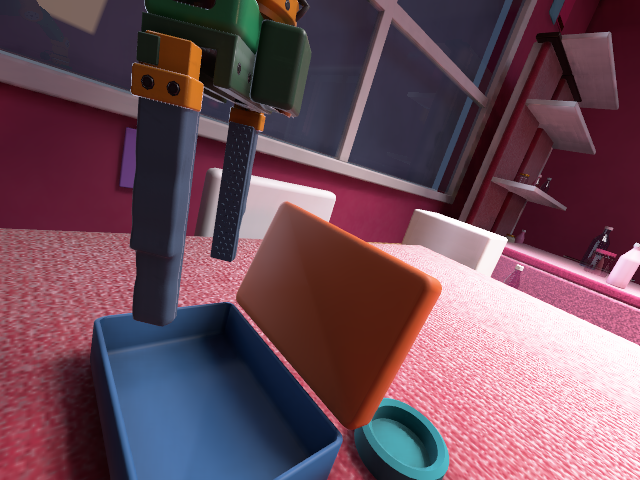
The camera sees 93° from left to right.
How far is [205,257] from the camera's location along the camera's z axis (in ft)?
1.650

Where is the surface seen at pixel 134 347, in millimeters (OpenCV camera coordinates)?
(-165, 96, 268)

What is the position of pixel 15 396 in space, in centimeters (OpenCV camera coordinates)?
(-20.7, 10.6, 20.5)

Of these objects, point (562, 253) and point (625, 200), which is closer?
point (625, 200)

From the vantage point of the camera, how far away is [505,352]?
1.620ft

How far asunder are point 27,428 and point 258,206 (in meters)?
0.676

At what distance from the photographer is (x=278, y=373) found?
253 millimetres

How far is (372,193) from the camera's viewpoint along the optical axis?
1.733 metres

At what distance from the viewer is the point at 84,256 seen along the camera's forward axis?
1.302 feet

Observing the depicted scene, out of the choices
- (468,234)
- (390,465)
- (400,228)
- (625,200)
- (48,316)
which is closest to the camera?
(390,465)

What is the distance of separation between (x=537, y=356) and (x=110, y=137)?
1.152 m

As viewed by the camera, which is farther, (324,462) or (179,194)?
(324,462)

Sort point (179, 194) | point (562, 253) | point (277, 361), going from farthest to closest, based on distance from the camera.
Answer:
1. point (562, 253)
2. point (277, 361)
3. point (179, 194)

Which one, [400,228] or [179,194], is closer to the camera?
[179,194]

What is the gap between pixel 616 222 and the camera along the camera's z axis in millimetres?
2628

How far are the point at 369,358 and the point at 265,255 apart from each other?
14.9 cm

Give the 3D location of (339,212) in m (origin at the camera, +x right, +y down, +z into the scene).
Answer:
(0.105, -0.147, 1.617)

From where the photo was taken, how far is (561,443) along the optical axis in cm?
32.2

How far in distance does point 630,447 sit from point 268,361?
437mm

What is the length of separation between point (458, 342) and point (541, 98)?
2189 millimetres

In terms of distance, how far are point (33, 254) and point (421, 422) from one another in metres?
0.473

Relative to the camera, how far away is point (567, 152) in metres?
2.886

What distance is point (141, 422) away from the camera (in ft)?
0.685
